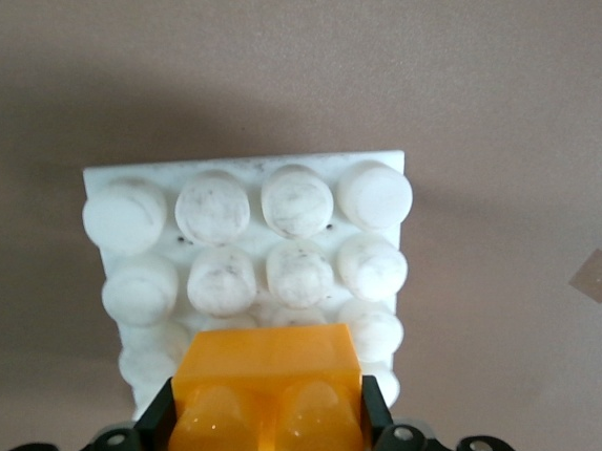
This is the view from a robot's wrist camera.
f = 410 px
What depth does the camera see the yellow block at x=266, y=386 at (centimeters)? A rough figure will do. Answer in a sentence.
Along the camera's viewing axis, the yellow block at x=266, y=386 is 13 cm out.
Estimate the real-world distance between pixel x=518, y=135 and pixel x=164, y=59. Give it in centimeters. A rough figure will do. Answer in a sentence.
The real-world distance between pixel x=518, y=135 and pixel x=164, y=59 is approximately 15 cm.
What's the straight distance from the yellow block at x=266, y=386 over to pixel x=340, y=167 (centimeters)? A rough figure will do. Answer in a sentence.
The Euclidean distance from the yellow block at x=266, y=386 to pixel x=340, y=167 measures 9 cm.
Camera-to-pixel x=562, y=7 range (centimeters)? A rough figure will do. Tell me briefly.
The picture puts pixel x=562, y=7 at a depth of 17 cm.
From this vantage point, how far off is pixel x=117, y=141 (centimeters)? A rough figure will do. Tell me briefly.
By my estimate, pixel x=117, y=141 is 16 cm from the camera.
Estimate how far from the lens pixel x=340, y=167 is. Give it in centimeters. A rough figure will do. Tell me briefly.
Measured from the camera, pixel x=340, y=167 is 17 cm away.
